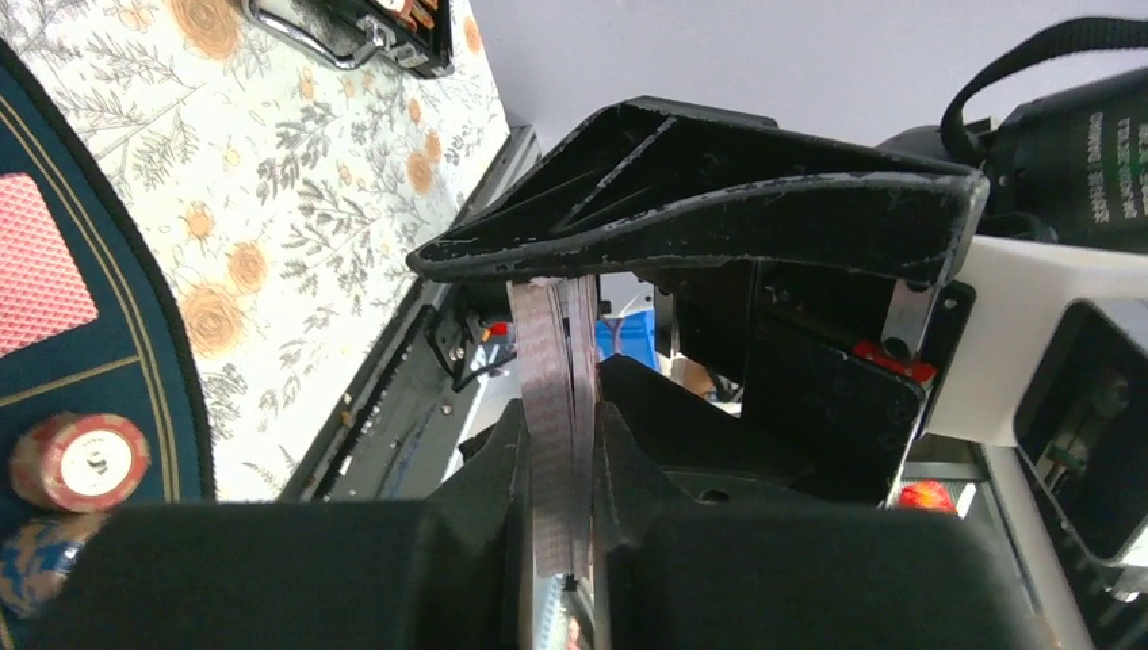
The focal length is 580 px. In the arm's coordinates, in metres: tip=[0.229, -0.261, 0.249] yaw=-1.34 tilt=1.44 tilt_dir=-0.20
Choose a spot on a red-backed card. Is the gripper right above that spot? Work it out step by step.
Red-backed card: at (45, 298)
Where the gripper would land: (568, 404)
Error right in the image ≈ 0.008 m (measured in the arm's xy plane; from this camera angle, the point appears left of the landing spot)
Error up in the image ≈ 0.053 m
Image right, in the arm's axes = (cos(yaw), sin(yaw)) = (cos(-1.34), sin(-1.34)) = (0.229, -0.973)
Image up, in the arm's axes = (-sin(yaw), cos(yaw)) = (0.973, 0.229)
Move = error right * image right + error up * image up = 0.008 * (0.229, -0.973) + 0.053 * (0.973, 0.229) = (0.053, 0.004) m
Goal = tip + move = (0.229, -0.261) + (0.053, 0.004) = (0.282, -0.257) m
Length of the move = sqrt(0.053^2 + 0.004^2) = 0.053 m
Lined up (within 0.02 m)? 0.053 >= 0.02, so no
